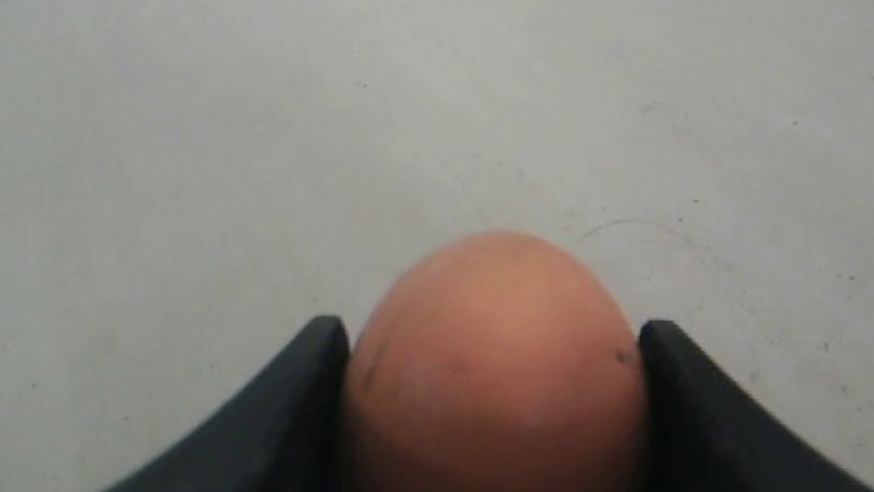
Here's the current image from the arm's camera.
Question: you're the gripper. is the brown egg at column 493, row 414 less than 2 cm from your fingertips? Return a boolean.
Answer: false

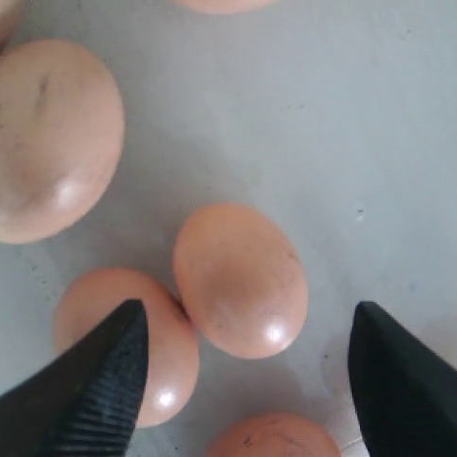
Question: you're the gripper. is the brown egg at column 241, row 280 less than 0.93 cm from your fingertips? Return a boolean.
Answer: false

